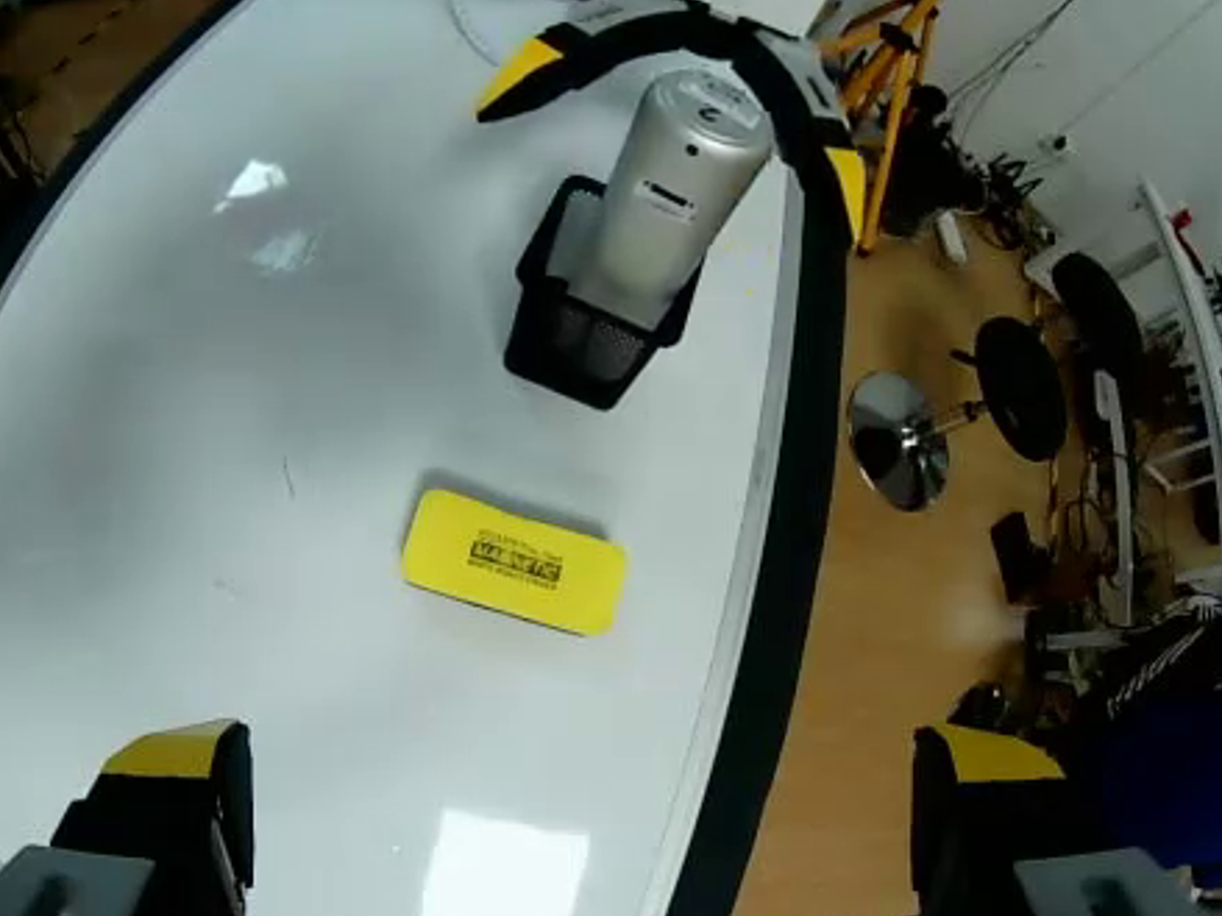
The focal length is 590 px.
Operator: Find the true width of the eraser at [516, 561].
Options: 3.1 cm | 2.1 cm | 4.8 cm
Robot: 4.8 cm
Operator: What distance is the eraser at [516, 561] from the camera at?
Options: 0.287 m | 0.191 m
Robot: 0.287 m
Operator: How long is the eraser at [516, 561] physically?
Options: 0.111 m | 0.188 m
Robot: 0.111 m
